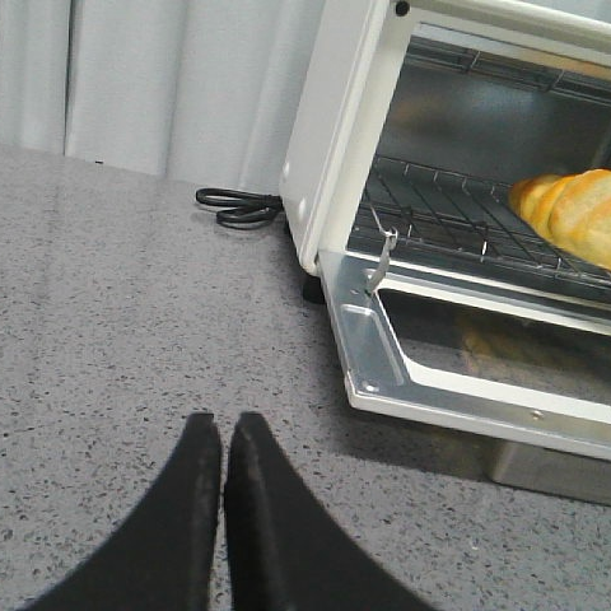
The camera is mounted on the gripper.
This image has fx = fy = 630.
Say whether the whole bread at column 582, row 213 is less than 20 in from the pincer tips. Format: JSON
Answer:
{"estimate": true}
